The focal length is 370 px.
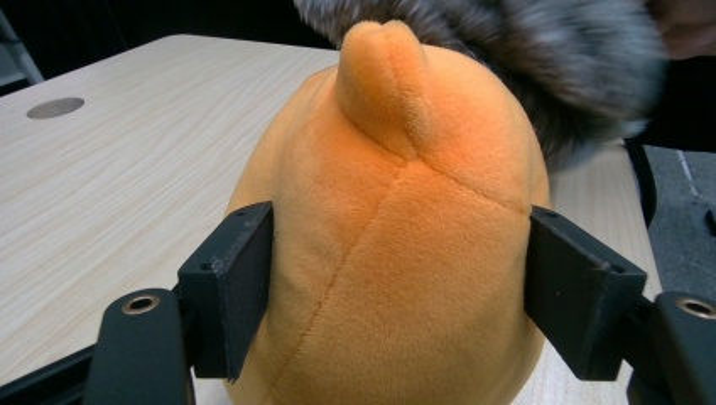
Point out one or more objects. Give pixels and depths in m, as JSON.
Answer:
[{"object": "orange plush toy", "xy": [397, 245], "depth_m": 0.074}]

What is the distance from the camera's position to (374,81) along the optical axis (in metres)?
0.073

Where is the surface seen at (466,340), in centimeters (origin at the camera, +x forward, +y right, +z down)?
(7.5, 2.2, 2.8)

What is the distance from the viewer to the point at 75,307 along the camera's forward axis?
18.5cm

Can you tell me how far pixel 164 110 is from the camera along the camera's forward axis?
35.6cm

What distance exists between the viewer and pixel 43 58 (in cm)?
155.9

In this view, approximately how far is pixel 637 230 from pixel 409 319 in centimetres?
21.5

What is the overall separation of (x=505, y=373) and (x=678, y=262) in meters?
1.307

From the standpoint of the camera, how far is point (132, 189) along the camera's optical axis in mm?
260

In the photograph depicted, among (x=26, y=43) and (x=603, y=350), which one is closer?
(x=603, y=350)

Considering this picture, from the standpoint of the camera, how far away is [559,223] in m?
0.083

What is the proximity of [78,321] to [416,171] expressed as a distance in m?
0.194

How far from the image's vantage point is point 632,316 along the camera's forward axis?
67 mm

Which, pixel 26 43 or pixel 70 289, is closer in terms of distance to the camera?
pixel 70 289

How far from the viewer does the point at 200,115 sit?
1.134ft

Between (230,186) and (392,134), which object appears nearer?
(392,134)

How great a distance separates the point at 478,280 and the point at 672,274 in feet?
4.180

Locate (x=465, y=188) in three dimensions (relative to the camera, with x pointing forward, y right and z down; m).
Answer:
(0.074, 0.022, -0.003)
